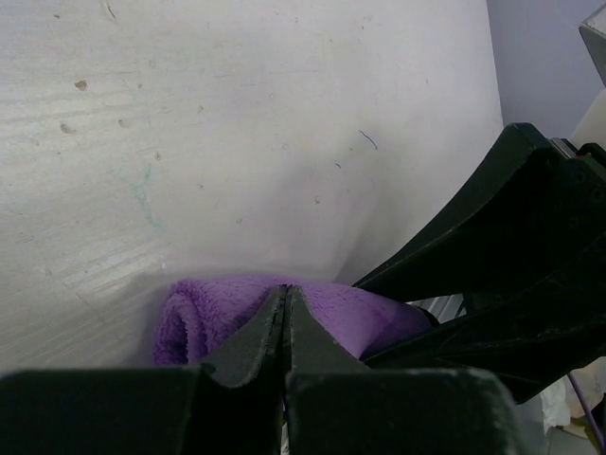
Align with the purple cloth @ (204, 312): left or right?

Left.

